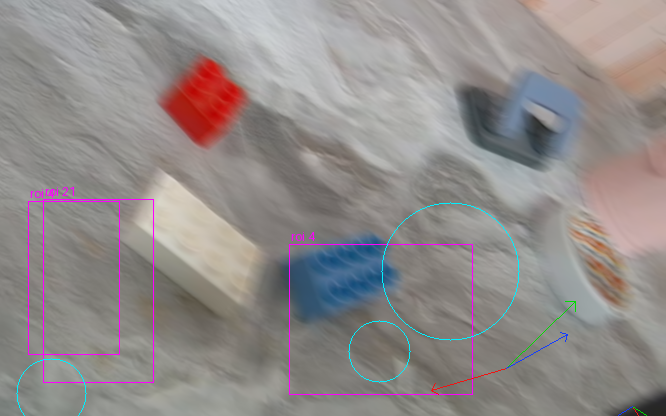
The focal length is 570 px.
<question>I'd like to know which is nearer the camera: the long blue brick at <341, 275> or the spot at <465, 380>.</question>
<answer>the long blue brick at <341, 275></answer>
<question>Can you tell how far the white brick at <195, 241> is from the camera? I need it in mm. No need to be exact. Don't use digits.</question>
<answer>two hundred fifty-three millimetres</answer>
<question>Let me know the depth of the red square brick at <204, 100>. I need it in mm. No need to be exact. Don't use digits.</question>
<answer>two hundred ninety-one millimetres</answer>
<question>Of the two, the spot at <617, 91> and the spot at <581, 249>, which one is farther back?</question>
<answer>the spot at <617, 91></answer>
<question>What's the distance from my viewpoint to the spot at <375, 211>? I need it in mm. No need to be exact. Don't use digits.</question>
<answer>three hundred ninety-four millimetres</answer>
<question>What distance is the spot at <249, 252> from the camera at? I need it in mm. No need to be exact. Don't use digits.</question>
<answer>two hundred seventy-seven millimetres</answer>
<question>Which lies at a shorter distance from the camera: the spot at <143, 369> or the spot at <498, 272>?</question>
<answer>the spot at <143, 369></answer>
